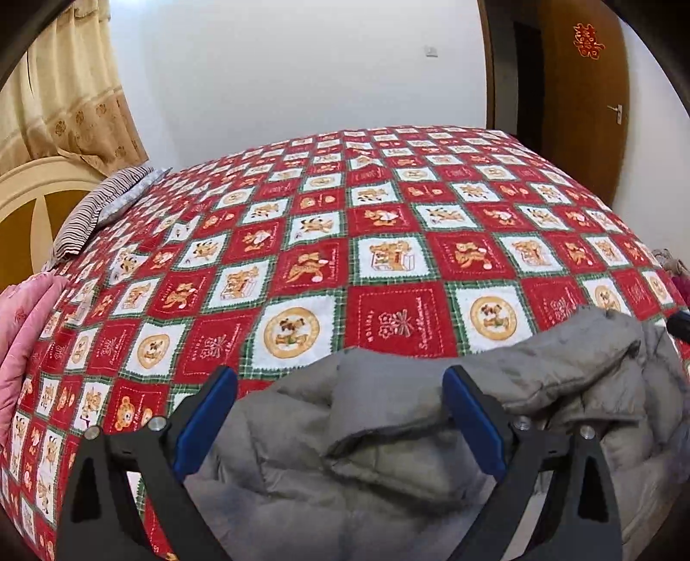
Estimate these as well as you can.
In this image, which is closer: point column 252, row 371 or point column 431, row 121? point column 252, row 371
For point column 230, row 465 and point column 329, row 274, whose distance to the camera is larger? point column 329, row 274
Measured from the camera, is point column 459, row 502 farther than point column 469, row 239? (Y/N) N.
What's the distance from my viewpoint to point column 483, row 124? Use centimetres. 150.5
